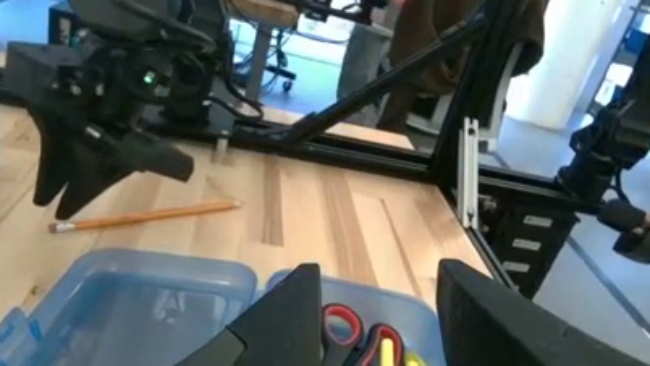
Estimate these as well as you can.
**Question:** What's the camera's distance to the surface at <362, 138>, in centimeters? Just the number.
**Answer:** 78.3

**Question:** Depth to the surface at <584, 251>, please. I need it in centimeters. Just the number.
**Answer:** 276.9

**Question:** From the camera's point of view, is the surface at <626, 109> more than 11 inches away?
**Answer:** yes

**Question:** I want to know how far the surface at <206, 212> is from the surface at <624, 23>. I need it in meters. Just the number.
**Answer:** 4.474

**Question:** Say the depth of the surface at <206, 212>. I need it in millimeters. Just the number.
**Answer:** 535

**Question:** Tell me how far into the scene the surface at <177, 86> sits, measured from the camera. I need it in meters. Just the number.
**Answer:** 0.652

